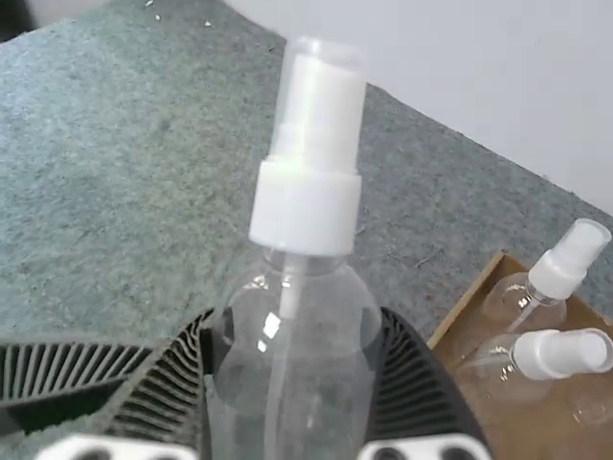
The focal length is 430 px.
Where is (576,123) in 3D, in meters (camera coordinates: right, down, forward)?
(0.310, -0.128, 0.515)

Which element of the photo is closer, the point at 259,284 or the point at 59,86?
the point at 259,284

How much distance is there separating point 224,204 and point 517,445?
35.1 centimetres

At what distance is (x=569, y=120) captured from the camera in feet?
1.698

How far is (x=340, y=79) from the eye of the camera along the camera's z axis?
0.314 feet

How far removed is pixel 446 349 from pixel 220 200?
273 millimetres

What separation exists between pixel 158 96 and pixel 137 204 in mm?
180

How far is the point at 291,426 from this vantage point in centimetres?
11.0

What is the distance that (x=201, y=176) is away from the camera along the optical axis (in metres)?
0.489

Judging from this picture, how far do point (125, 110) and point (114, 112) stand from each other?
0.045 feet

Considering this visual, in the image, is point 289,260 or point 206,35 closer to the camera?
point 289,260

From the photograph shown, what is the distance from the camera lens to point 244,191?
48.4 centimetres

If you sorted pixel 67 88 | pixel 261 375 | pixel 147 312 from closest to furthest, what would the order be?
pixel 261 375 → pixel 147 312 → pixel 67 88

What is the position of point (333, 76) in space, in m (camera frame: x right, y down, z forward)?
(0.004, -0.034, 0.095)

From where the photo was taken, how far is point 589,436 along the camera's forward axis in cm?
36.4

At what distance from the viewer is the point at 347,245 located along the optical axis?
0.103 metres

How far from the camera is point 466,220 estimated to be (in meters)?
0.503

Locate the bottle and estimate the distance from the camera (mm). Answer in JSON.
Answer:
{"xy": [291, 379], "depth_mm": 105}
